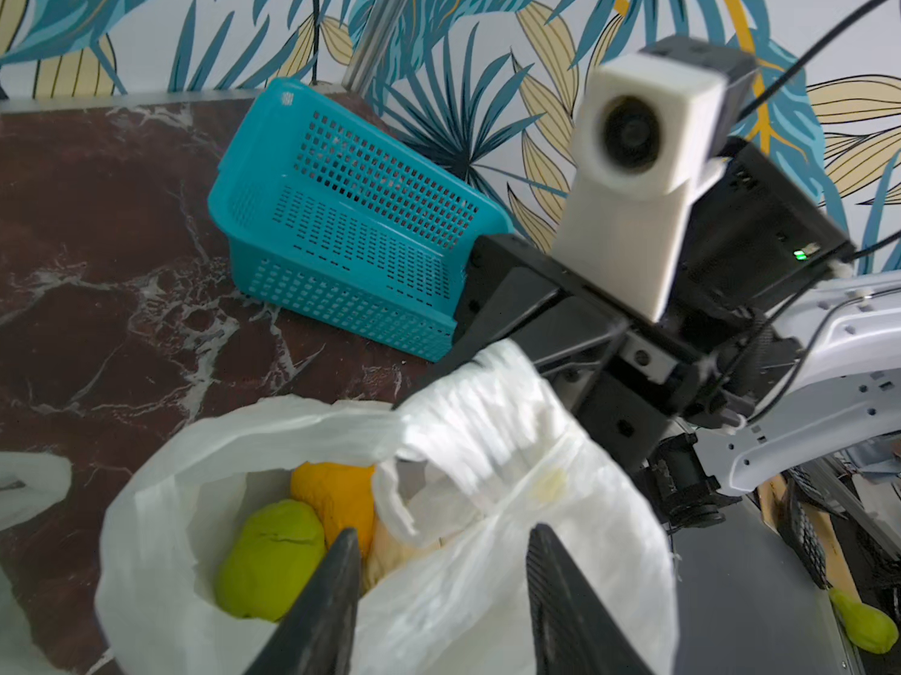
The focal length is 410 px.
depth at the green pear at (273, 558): 24.3 cm
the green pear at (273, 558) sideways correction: left 10.2 cm
